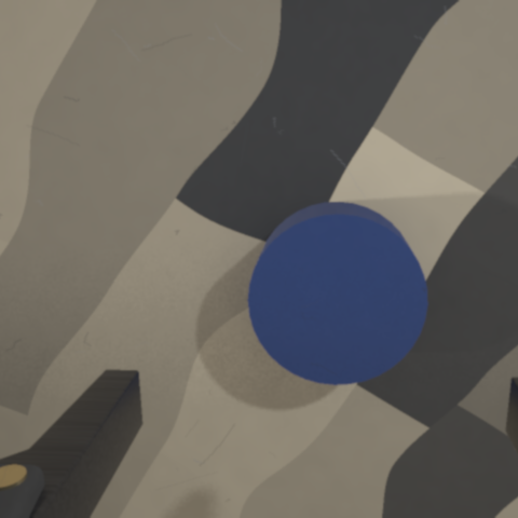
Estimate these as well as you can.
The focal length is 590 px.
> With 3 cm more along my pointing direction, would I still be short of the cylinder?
yes
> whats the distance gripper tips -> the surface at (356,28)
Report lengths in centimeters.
It's 11.6 cm.
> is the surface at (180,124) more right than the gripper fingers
no
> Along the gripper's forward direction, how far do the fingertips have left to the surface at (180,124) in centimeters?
It's 8.8 cm.
